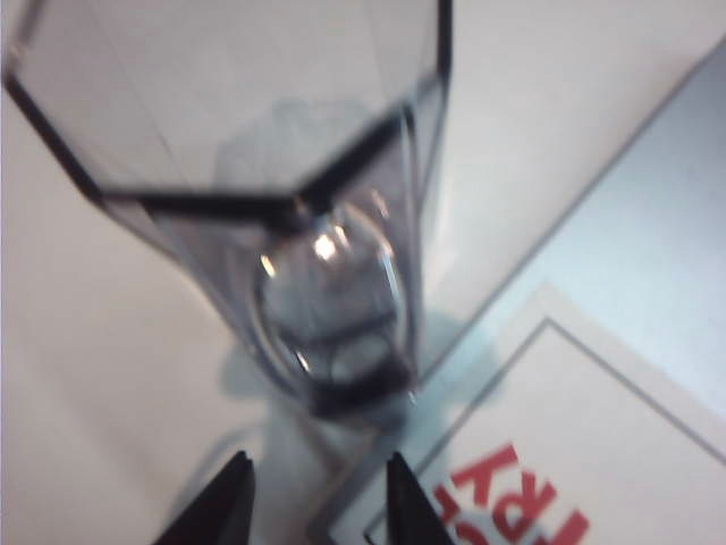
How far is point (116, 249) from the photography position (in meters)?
0.196

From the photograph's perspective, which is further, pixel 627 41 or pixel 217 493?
pixel 627 41

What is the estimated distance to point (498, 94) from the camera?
20.4cm

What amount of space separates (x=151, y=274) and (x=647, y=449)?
16.9 centimetres

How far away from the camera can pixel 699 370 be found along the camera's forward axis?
0.140 m

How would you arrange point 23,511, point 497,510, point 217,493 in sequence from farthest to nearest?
1. point 23,511
2. point 497,510
3. point 217,493

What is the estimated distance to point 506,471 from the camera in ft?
0.442

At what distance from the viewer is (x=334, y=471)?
0.520 feet

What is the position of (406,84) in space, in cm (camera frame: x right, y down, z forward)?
(1.5, -7.6, 21.1)

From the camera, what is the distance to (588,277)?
0.496 ft

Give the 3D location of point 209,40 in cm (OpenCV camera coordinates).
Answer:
(-7.1, -10.3, 23.1)

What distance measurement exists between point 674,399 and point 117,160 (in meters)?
0.213

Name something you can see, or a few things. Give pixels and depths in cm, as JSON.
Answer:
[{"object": "white sticker", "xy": [533, 455], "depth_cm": 13.6}]

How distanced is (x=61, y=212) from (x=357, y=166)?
0.119 meters

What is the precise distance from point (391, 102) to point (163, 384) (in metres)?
0.136

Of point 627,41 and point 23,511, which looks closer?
point 23,511

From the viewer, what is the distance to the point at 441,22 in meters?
0.221

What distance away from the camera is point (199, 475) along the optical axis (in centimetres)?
16.2
